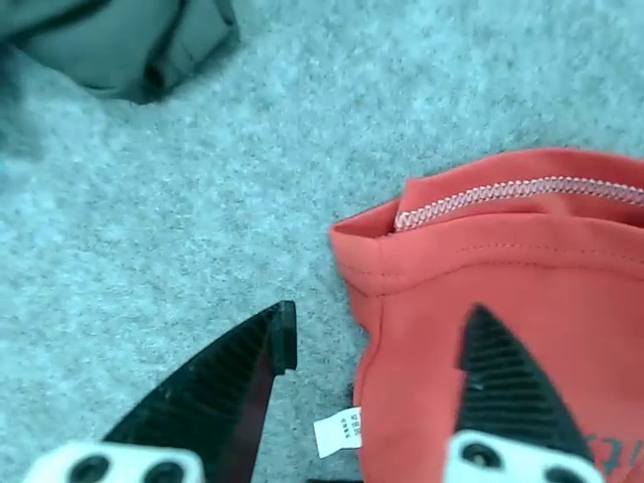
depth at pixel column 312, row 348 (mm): 168
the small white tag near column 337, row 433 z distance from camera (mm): 180
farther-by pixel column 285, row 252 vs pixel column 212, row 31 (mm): 35
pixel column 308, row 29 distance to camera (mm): 131
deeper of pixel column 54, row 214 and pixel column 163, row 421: pixel column 54, row 214
